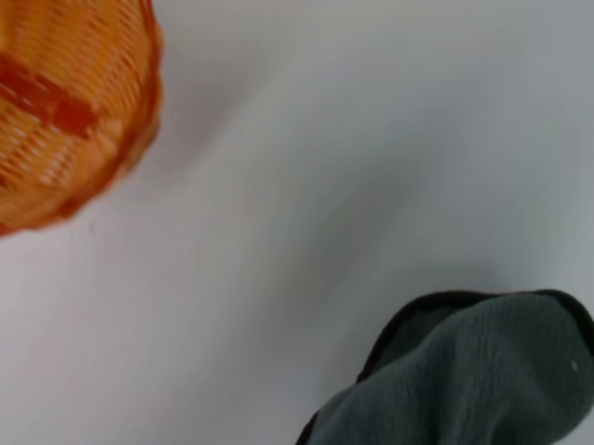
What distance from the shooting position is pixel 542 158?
28.5cm

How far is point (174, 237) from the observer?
297 mm

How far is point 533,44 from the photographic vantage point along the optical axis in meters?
0.29

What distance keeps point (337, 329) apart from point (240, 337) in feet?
0.16

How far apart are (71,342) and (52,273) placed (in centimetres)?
3.7

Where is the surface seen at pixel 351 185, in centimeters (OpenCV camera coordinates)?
(3.5, -1.6, 29.2)

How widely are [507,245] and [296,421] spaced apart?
0.438 ft

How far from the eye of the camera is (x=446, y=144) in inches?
11.45

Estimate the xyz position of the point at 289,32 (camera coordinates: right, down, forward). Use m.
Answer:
(0.004, -0.097, 0.305)

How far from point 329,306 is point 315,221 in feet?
0.14

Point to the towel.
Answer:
(473,380)

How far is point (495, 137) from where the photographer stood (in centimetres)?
28.9

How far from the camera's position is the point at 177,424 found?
0.29 meters

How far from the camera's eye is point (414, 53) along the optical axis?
0.976 ft

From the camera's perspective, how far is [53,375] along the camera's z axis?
29.5 centimetres

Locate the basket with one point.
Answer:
(65, 103)
